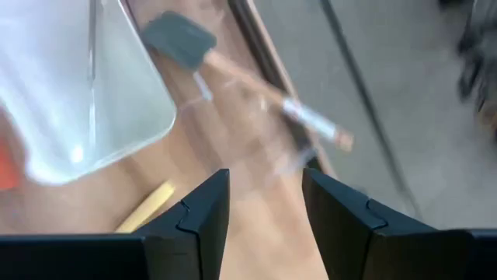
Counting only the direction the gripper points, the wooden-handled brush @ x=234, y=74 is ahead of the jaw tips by 23 cm.
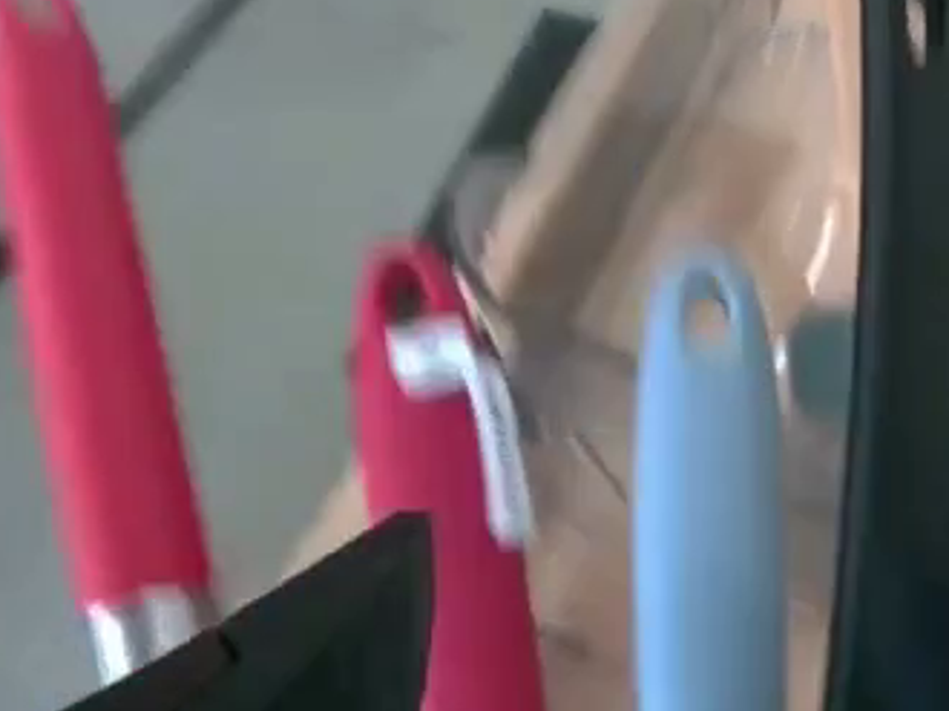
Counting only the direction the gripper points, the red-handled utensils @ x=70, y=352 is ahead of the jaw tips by 5 cm.
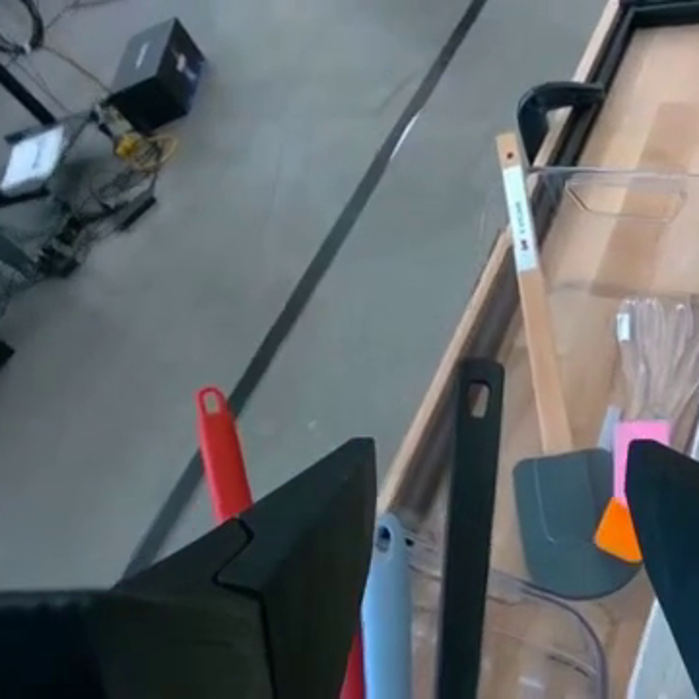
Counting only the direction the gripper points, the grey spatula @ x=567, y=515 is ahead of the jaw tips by 21 cm.
